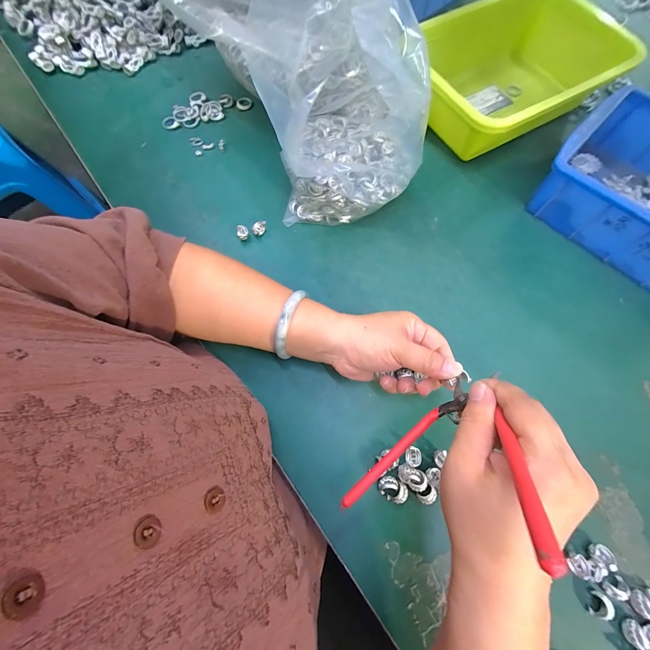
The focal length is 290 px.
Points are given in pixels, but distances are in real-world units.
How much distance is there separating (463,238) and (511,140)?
179mm

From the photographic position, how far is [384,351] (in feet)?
0.78

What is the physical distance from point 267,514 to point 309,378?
133mm

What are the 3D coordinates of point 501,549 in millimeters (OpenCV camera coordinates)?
(86, 109, 142)

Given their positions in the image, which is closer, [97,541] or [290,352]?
[97,541]

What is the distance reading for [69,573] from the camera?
0.406 ft

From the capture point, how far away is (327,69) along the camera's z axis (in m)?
0.31

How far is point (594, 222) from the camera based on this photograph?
329 mm

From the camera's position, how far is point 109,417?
0.506ft

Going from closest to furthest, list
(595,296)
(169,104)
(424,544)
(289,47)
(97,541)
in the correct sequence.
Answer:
(97,541) → (424,544) → (289,47) → (595,296) → (169,104)

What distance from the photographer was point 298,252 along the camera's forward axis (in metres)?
0.35

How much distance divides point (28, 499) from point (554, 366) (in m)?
0.41

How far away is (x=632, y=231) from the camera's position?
0.31 m

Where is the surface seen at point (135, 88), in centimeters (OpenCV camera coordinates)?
(-28.4, -35.4, 43.5)

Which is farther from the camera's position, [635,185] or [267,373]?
[635,185]

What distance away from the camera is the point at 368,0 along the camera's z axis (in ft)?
0.70

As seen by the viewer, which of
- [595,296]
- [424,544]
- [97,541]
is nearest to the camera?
[97,541]

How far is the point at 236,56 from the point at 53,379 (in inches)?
14.86

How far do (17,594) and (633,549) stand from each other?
1.392ft

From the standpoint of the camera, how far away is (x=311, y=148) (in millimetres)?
327

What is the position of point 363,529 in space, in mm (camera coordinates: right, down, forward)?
(35, 185, 263)

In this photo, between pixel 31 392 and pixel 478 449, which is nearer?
pixel 31 392

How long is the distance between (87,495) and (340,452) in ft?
0.65
